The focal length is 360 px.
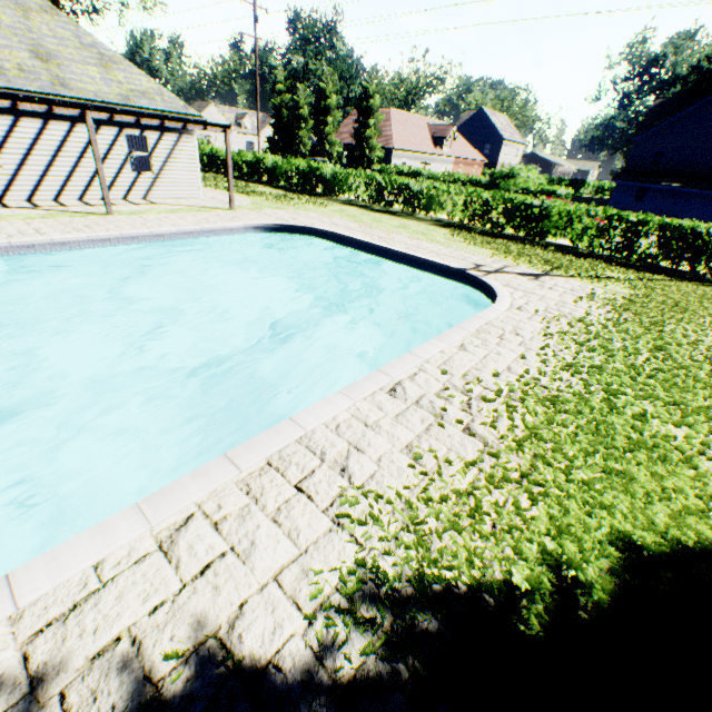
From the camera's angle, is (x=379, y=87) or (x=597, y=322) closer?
(x=597, y=322)

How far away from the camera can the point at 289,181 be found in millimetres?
25281

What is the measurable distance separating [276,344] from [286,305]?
11.9ft

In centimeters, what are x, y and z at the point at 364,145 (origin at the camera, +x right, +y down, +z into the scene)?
(93, -2361, 3988)

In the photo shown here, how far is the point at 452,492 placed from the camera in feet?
11.5

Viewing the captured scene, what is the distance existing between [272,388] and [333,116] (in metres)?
44.8

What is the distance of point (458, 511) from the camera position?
131 inches

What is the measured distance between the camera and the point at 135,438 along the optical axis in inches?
278

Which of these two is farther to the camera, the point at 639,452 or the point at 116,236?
the point at 116,236

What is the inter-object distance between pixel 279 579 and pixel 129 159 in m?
18.1

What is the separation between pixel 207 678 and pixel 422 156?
52276 millimetres

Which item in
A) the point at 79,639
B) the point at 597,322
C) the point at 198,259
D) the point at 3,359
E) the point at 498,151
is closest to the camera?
the point at 79,639

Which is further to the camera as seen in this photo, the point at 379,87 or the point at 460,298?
the point at 379,87

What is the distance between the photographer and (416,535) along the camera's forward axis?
3.02 m

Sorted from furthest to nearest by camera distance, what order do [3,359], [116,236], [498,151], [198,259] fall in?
[498,151] → [198,259] → [116,236] → [3,359]

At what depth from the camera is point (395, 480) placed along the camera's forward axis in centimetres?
359

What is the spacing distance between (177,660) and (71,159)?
57.9 ft

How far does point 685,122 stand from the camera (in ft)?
119

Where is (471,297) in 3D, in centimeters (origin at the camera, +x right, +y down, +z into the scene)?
(345, -175, 1068)

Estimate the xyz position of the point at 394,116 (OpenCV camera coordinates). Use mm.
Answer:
(4825, -30136, 44750)

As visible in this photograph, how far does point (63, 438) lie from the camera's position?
6.80 metres

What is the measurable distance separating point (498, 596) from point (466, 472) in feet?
3.84

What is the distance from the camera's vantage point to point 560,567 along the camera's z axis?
2895mm
